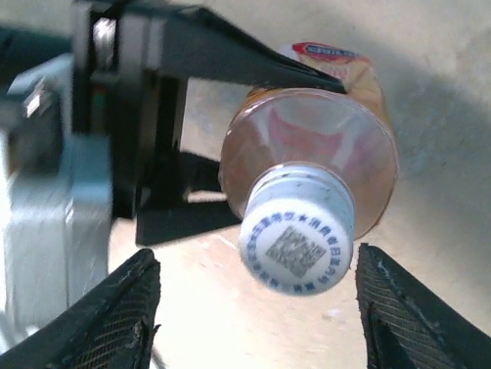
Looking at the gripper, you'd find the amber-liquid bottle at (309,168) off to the right in this shot.
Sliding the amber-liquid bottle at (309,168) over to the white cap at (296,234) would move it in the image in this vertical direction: down.
